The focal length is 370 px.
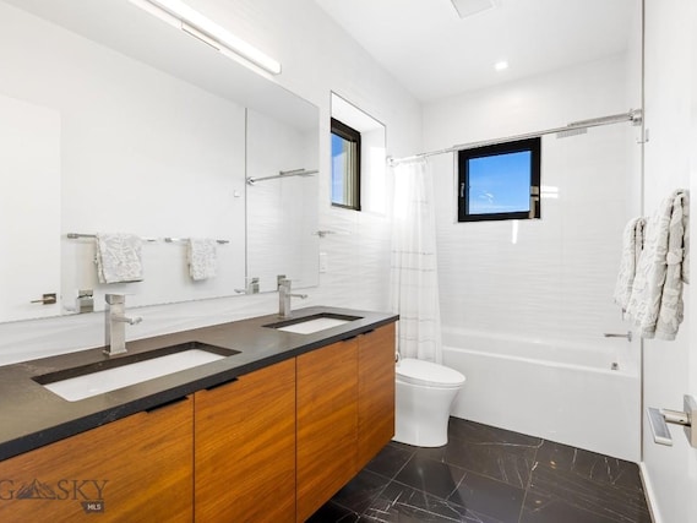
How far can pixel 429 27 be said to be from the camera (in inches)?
90.3

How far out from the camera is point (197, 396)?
960 mm

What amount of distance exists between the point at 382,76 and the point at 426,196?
0.96 meters

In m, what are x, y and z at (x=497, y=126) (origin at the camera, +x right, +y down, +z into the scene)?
(1.22, -1.10, 2.99)

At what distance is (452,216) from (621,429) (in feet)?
6.11

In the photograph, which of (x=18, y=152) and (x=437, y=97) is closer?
(x=18, y=152)

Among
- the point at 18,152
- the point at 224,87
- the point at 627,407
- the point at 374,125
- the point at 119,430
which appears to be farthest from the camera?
the point at 374,125

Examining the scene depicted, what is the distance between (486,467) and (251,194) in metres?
1.99

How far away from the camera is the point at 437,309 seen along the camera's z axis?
9.20ft

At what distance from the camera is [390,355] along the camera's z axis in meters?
1.96

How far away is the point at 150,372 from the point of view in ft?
3.93

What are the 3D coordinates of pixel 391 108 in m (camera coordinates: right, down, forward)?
(0.34, -1.20, 2.88)

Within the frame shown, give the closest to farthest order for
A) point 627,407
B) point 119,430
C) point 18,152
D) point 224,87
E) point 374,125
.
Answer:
point 119,430
point 18,152
point 224,87
point 627,407
point 374,125

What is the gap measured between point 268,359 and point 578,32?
270 centimetres

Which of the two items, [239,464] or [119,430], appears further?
[239,464]

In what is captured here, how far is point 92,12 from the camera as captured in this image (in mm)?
1193

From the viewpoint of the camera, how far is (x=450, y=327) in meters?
3.15

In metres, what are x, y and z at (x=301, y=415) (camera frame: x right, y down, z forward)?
(-0.17, 0.55, 1.32)

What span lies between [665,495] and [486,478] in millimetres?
766

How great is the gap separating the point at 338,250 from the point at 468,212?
1.38m

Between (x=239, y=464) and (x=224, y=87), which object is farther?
(x=224, y=87)

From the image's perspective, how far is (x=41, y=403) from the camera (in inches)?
31.3

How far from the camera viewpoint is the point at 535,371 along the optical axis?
2.53 metres
